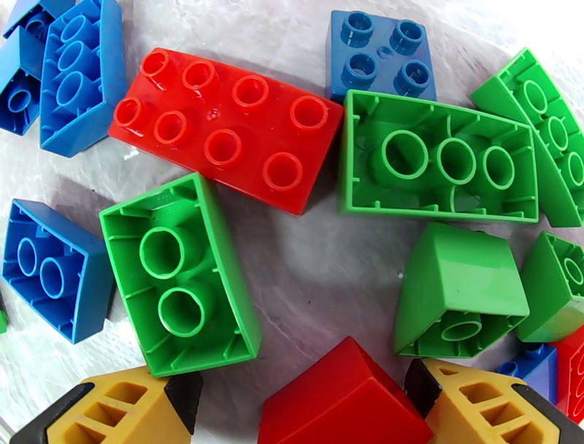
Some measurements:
how far away is the point at (314, 50) from the camera in this shot
Report lengths in millimetres. A rough figure will do.
96 millimeters.

which one closer to camera, the point at (277, 331) or the red slanted brick at (342, 405)?
The red slanted brick at (342, 405).

Estimate depth: the point at (542, 263). Report lengths in millimetres. A rough figure will do.
83 millimeters.

Along the viewing direction, how far away is the point at (374, 367)? Report lengths in millimetres. A rough figure will do.
78 millimeters.

need distance the point at (158, 266) to the point at (503, 120)
Report lengths in millimetres. A rough figure will do.
109 millimeters.

